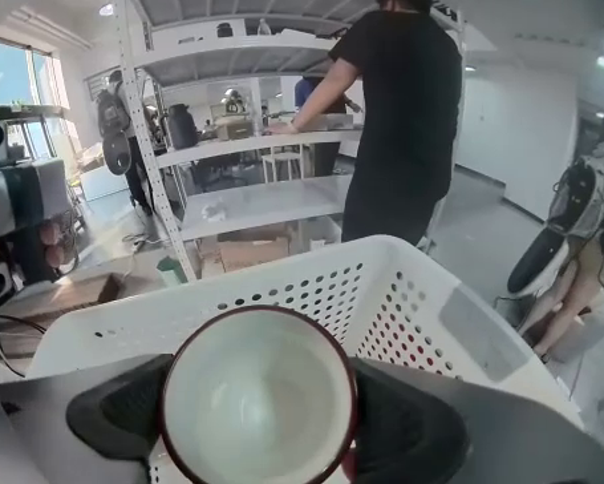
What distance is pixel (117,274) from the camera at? approx. 53.0 in
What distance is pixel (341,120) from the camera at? approx. 41.3 in
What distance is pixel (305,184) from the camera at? approx. 58.4 in
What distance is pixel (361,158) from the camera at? approx. 33.1 in
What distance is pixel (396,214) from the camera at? approx. 33.2 in
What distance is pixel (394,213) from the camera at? approx. 33.1 in
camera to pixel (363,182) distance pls approx. 34.2 in
